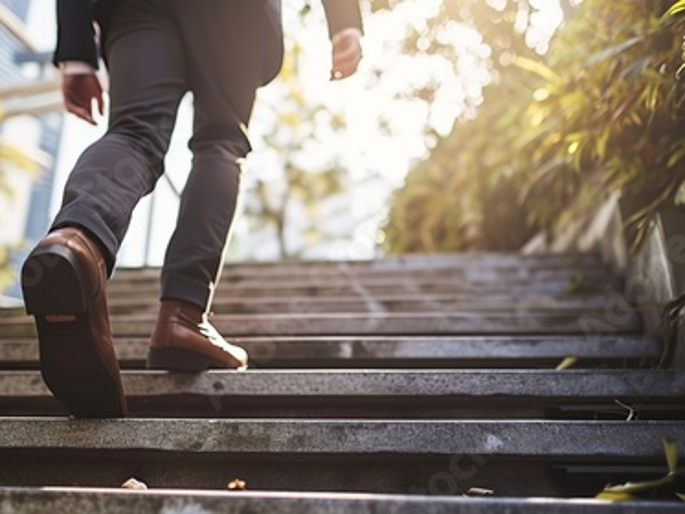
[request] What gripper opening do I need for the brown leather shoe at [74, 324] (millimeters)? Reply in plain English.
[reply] The true width of the brown leather shoe at [74, 324] is 97 mm.
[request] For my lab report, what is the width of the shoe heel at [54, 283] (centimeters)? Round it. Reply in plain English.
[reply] The width of the shoe heel at [54, 283] is 8 cm.
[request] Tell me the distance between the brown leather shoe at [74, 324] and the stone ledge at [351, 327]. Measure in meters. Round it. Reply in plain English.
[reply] The 3D distance between the brown leather shoe at [74, 324] and the stone ledge at [351, 327] comes to 0.90 m.
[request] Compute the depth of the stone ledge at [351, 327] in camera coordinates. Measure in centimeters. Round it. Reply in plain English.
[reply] In this image, the depth of the stone ledge at [351, 327] is roughly 190 cm.
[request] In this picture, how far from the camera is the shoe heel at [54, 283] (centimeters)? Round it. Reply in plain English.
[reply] Relative to the camera, the shoe heel at [54, 283] sits at a depth of 106 cm.
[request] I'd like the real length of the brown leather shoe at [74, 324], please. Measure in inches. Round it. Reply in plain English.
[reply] Tip to tip, the brown leather shoe at [74, 324] measures about 10 in.
